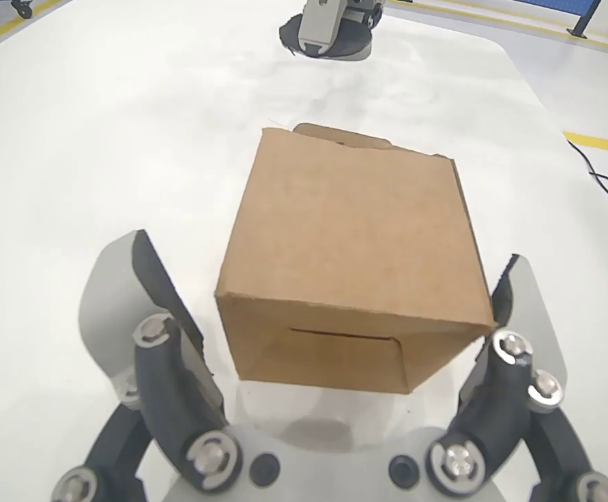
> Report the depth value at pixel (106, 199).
21.2 cm
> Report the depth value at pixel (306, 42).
19.1 cm
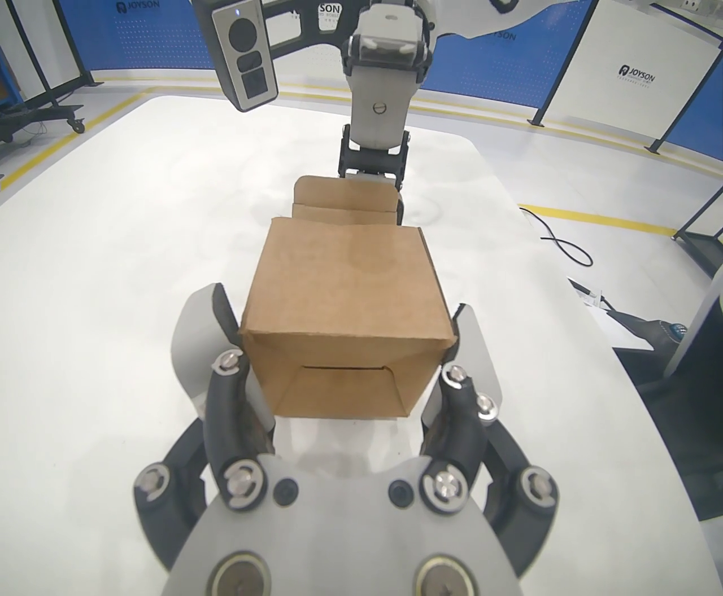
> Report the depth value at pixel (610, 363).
21.3 cm
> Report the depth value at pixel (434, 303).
11.2 cm
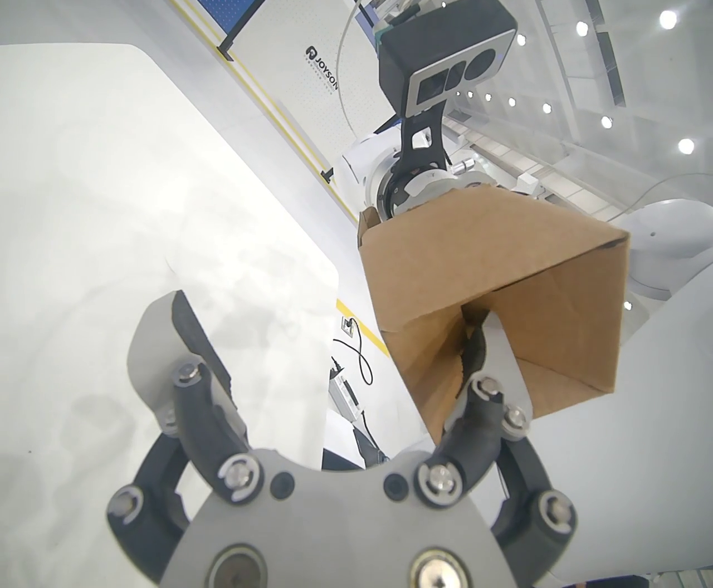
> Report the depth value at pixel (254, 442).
29.9 cm
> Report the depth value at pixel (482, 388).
8.2 cm
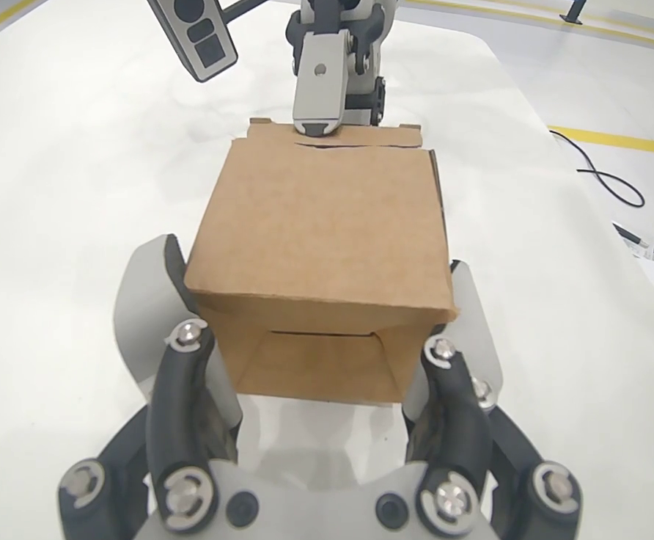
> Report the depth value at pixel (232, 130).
28.1 cm
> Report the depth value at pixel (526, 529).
6.4 cm
